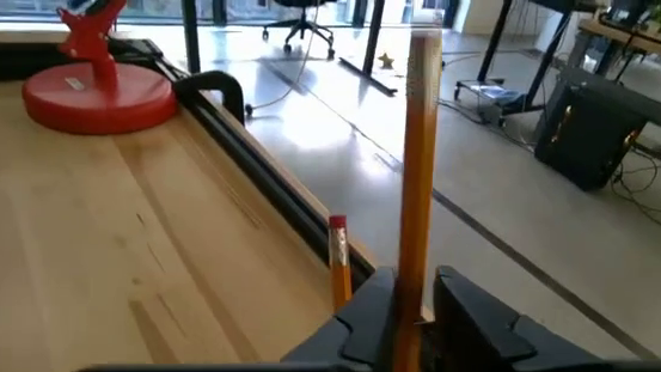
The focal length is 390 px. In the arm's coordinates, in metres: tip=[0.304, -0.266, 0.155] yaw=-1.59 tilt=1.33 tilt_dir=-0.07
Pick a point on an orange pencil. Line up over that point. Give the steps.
Orange pencil: at (414, 168)
Where the gripper would land: (421, 282)
Offset right in the picture ≈ -0.009 m
Offset up in the picture ≈ 0.005 m
Picture right, in the arm's axes = (cos(yaw), sin(yaw)) = (cos(-1.59), sin(-1.59)) = (-0.019, -1.000)
Picture up, in the arm's axes = (-sin(yaw), cos(yaw)) = (1.000, -0.019)
Move = offset right · picture right + offset up · picture up = -0.009 · (-0.019, -1.000) + 0.005 · (1.000, -0.019) = (0.005, 0.009) m
Goal = tip + move = (0.304, -0.266) + (0.005, 0.009) = (0.309, -0.257) m
Length of the move = √(0.005² + 0.009²) = 0.010 m
Lined up before moving (within 0.02 m)? 0.010 < 0.02, so yes
